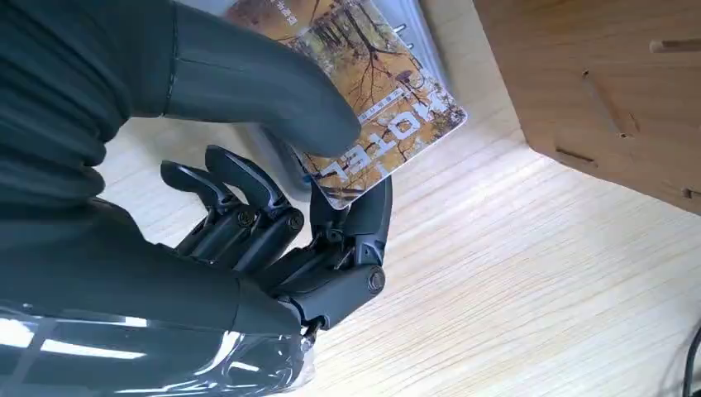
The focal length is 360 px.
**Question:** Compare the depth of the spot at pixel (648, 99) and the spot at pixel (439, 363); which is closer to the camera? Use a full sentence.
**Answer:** Comparing the spot at pixel (648, 99) with the spot at pixel (439, 363), the nearer to the camera is the spot at pixel (648, 99).

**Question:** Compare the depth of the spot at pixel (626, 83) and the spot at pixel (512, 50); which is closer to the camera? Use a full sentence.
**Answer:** Comparing the spot at pixel (626, 83) with the spot at pixel (512, 50), the nearer to the camera is the spot at pixel (626, 83).

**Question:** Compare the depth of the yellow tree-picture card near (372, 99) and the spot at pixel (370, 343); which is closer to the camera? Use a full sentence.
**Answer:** Comparing the yellow tree-picture card near (372, 99) with the spot at pixel (370, 343), the nearer to the camera is the yellow tree-picture card near (372, 99).

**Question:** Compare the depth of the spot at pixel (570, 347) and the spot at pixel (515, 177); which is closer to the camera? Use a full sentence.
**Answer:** Comparing the spot at pixel (570, 347) with the spot at pixel (515, 177), the nearer to the camera is the spot at pixel (515, 177).

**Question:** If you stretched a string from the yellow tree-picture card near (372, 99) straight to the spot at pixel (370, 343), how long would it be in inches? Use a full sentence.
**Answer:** A string stretched from the yellow tree-picture card near (372, 99) to the spot at pixel (370, 343) would measure 6.6 inches.

